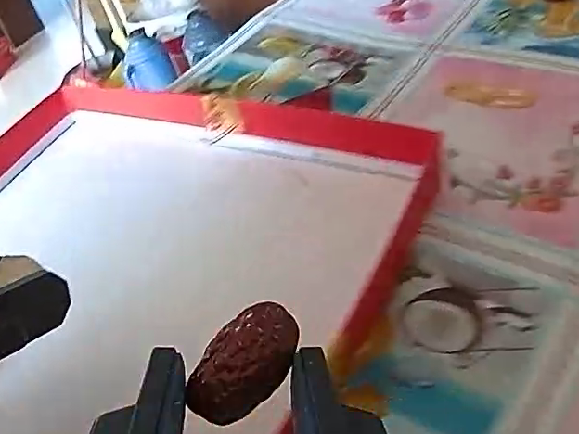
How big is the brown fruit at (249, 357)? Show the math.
Real size ≈ 2.9 cm
Endpoints: (202, 417), (286, 311)
Apparent size = sqrt((286 - 202)^2 + (417 - 311)^2) = 135 px
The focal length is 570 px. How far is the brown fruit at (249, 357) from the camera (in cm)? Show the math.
Distance from the camera = focal length * real size / apparent size = 570 * 2.9 / 135 = 12.2 cm
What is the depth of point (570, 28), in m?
0.308
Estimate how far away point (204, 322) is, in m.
0.224
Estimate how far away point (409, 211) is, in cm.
21.1
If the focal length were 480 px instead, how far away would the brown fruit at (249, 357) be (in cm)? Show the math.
Distance from the camera = focal length * real size / apparent size = 480 * 2.9 / 135 = 10.3 cm
